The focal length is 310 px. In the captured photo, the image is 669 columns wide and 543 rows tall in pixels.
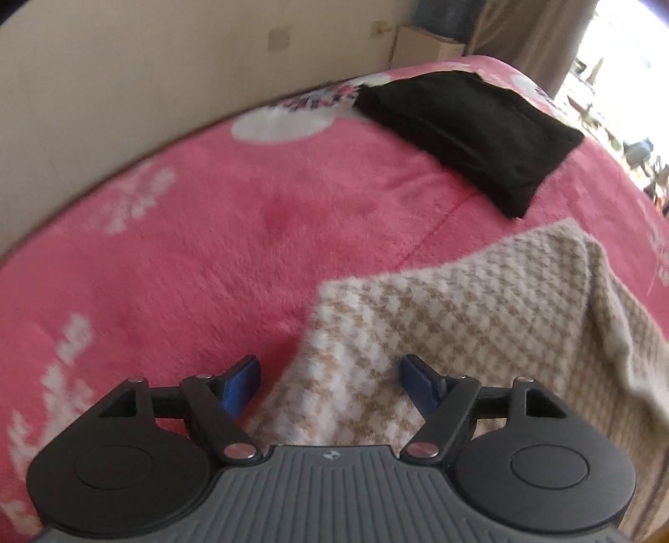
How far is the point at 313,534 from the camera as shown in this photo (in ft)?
0.122

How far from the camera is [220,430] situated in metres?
0.064

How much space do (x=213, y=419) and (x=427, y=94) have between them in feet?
1.212

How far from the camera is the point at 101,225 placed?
0.198 m

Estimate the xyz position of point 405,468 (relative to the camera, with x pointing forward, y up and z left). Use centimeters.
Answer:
(5.3, -3.6, -1.4)

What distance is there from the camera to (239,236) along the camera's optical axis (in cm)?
20.2

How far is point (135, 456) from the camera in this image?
0.158 feet

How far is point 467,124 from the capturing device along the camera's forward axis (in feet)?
0.919

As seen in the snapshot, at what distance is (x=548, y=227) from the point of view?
0.691 ft

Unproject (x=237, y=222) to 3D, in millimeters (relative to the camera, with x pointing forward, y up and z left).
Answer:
(206, 45, 66)

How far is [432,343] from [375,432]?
2.30 inches

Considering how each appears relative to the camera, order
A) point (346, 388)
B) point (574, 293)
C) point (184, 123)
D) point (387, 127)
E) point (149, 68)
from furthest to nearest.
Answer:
point (184, 123), point (149, 68), point (387, 127), point (574, 293), point (346, 388)

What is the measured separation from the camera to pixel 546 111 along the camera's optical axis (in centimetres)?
39.3

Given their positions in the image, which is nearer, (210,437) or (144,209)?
(210,437)

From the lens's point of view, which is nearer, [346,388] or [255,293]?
[346,388]

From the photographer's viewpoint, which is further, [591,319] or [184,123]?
[184,123]

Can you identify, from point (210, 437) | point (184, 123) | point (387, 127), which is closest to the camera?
point (210, 437)

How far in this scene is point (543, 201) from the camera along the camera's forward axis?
0.907 ft

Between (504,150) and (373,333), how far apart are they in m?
0.263

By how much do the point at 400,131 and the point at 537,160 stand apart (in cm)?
17.3

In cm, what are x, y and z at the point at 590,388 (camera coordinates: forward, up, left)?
(16.7, -7.7, -19.6)

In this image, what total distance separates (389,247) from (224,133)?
0.194 m

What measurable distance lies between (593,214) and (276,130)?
15.75 inches
